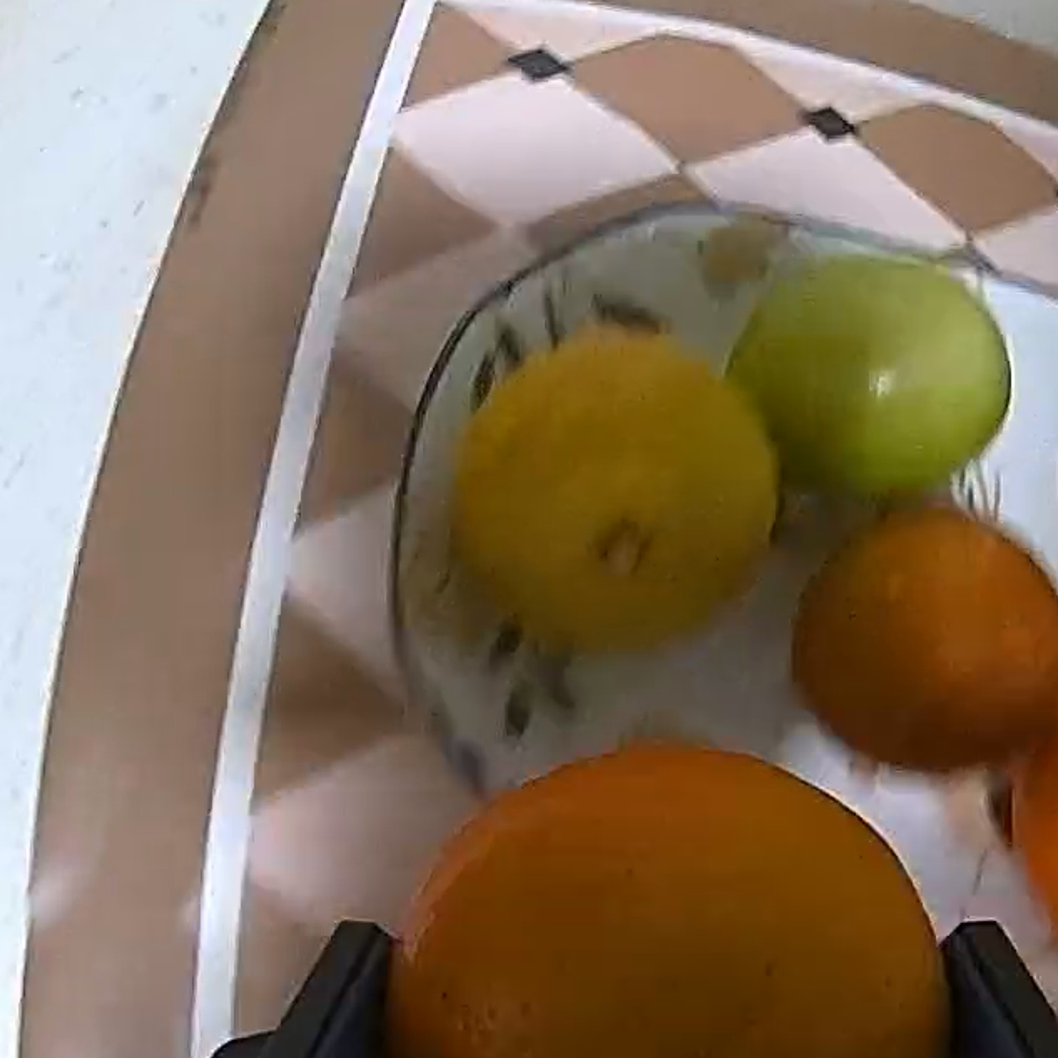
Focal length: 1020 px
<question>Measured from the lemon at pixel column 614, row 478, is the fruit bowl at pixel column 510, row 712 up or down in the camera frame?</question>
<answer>down</answer>
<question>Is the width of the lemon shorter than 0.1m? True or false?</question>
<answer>True</answer>
